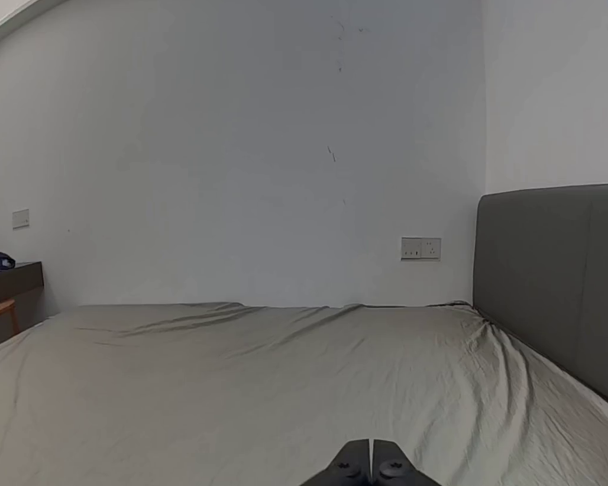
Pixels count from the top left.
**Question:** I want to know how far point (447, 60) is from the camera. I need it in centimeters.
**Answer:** 131.4 centimeters

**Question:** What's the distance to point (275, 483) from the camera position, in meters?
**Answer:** 0.422 meters

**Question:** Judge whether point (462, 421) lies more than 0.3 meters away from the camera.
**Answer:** yes

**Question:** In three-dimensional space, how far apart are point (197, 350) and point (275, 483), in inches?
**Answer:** 24.4 inches

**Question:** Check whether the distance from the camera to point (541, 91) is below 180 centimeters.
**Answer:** yes

